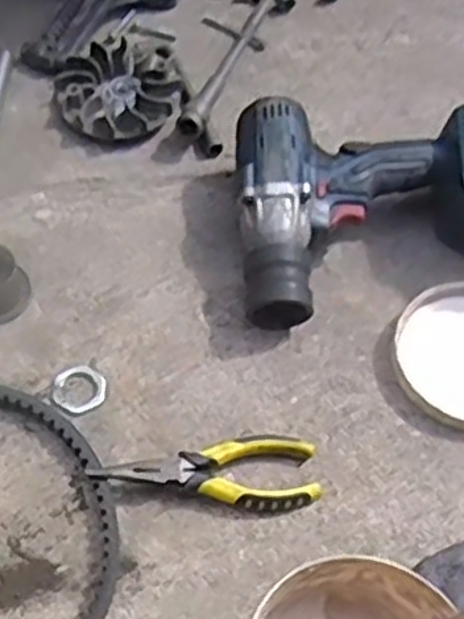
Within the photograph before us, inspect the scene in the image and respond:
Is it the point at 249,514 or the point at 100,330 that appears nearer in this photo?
the point at 249,514

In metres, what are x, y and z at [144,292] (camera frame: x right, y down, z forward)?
(-0.069, -0.012, 0.674)

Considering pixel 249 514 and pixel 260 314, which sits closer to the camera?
pixel 249 514

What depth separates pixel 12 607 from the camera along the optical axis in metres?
0.527

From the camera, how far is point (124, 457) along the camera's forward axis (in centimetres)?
59.4

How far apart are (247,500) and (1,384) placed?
20.1 centimetres

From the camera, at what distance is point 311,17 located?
2.785ft

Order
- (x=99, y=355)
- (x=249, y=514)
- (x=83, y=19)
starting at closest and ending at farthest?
1. (x=249, y=514)
2. (x=99, y=355)
3. (x=83, y=19)

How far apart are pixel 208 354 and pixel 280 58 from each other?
12.23 inches

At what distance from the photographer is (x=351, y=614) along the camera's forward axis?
491 mm

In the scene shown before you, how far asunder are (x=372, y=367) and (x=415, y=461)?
0.080m

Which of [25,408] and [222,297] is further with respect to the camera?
[222,297]

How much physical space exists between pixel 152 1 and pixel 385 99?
235 millimetres

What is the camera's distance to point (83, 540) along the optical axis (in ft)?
1.828

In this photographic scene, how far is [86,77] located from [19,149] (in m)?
0.087

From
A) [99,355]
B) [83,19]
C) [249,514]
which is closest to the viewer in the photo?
[249,514]

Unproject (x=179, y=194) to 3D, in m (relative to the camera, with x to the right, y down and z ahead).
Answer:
(-0.045, -0.093, 0.730)

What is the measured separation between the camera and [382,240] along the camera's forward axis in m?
0.723

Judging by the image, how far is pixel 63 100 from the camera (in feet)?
2.477

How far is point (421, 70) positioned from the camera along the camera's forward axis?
82.3cm

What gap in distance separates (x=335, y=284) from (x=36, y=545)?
30.8 cm

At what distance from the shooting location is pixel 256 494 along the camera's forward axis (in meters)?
0.570

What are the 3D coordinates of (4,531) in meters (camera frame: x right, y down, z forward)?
(-0.155, 0.151, 0.556)
